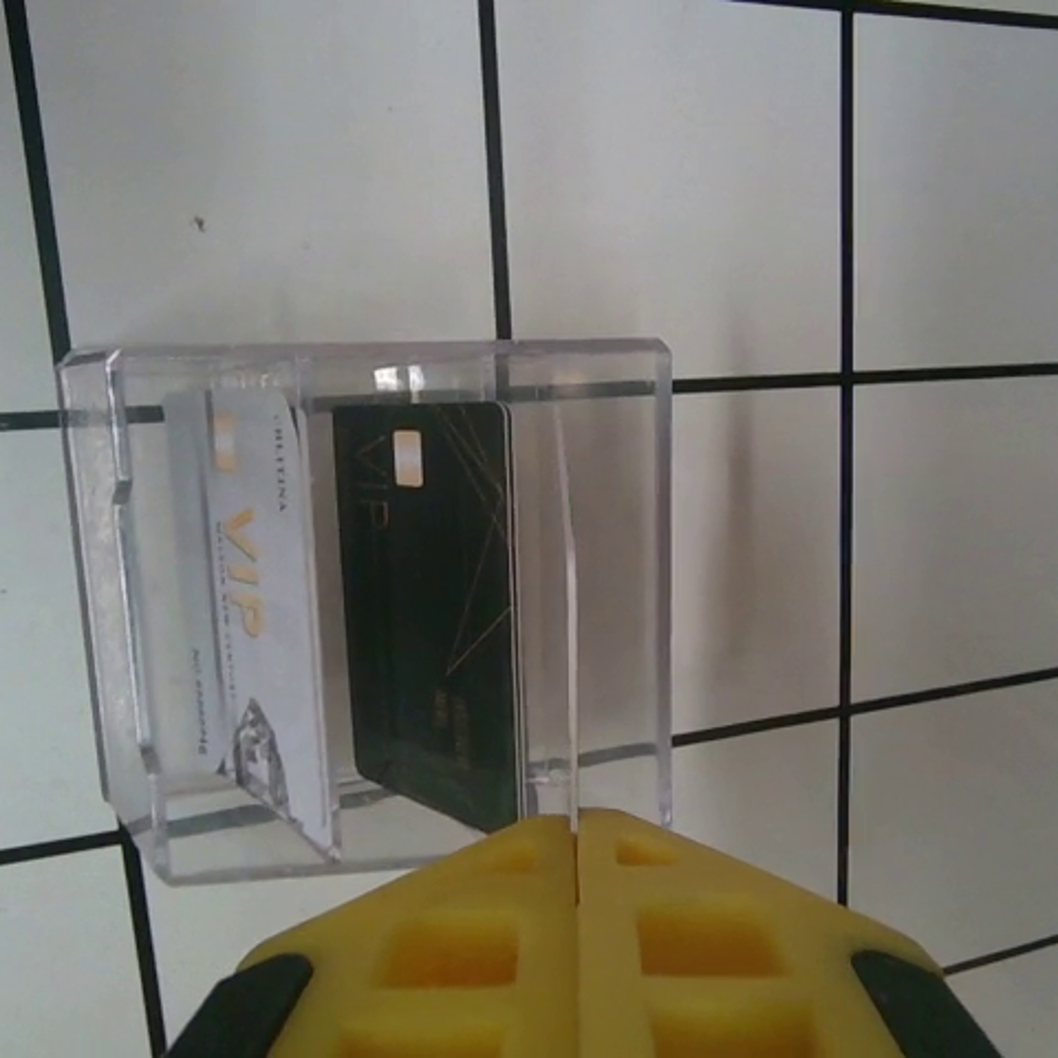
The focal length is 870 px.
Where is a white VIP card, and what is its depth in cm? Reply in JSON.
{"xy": [234, 450], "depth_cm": 17.2}
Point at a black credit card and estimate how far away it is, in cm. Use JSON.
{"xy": [419, 468], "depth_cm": 17.0}
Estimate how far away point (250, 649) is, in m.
0.18
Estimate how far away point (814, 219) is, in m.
0.24
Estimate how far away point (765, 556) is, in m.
0.25
